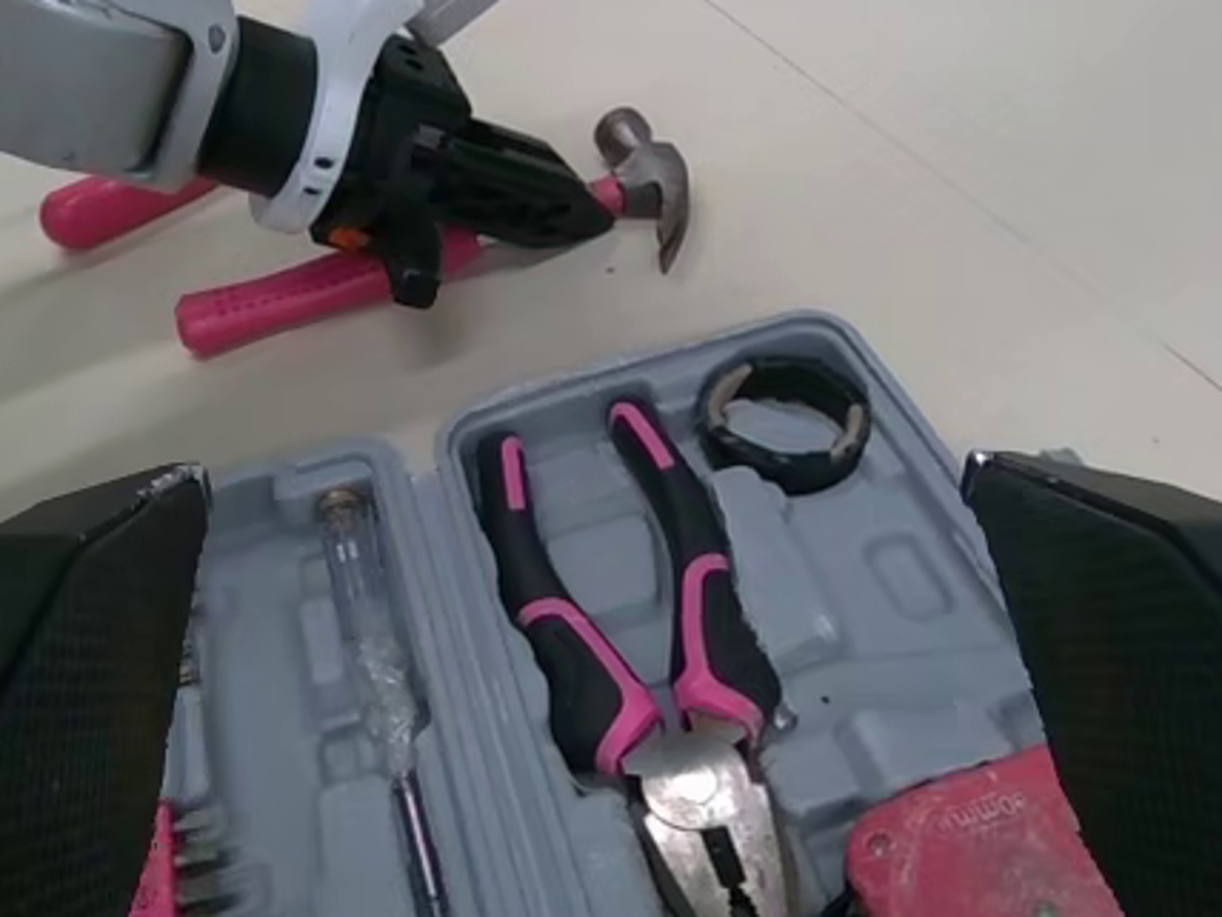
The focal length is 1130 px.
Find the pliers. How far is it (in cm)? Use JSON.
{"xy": [718, 849], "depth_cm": 21.2}
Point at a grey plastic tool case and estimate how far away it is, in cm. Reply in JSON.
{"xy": [869, 598], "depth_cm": 25.3}
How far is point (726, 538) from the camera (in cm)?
26.6
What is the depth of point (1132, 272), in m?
0.328
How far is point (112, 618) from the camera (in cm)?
7.7
